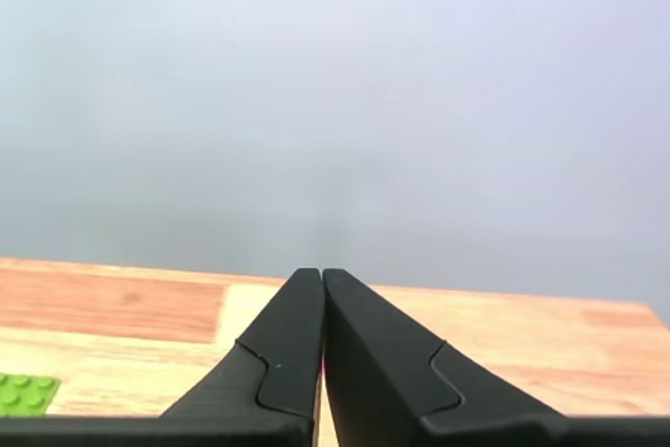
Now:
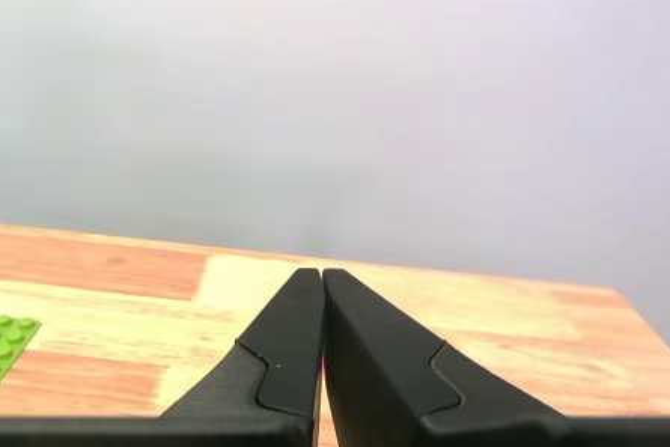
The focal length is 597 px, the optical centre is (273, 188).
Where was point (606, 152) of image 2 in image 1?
[628, 129]
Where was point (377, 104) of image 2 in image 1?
[389, 88]
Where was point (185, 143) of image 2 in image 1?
[194, 135]
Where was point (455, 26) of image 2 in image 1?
[470, 4]
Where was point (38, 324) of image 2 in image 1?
[57, 382]
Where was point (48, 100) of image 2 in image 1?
[52, 96]
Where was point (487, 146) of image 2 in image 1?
[504, 127]
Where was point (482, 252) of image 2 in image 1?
[500, 233]
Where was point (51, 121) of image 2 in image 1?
[56, 118]
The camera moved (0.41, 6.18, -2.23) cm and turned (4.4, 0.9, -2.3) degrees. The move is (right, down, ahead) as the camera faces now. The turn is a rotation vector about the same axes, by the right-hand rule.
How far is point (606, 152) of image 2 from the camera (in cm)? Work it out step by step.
Same point in image 1: (628, 129)
Lens distortion: small
Corrected for the turn = (628, 129) rotated by (-4.4, -0.9, 2.3) degrees = (615, 189)
Parallax in y = 189 - 152 = 37 px
Pixels from centre = 189 - 188 = 1 px
Depth = (focal length * move down - pixels from centre * move ahead) / parallax = (597 * 6.18 - 1 * (-2.23)) / 37 = (3689.46 - (-2.23)) / 37 = 3691.69 / 37 = 99.8 cm
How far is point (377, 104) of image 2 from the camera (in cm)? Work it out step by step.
Same point in image 1: (389, 88)
Lens distortion: small
Corrected for the turn = (389, 88) rotated by (-4.4, -0.9, 2.3) degrees = (381, 139)
Parallax in y = 139 - 104 = 35 px
Pixels from centre = 139 - 188 = -49 px
Depth = (focal length * move down - pixels from centre * move ahead) / parallax = (597 * 6.18 - (-49) * (-2.23)) / 35 = (3689.46 - 109.27) / 35 = 3580.19 / 35 = 102.3 cm
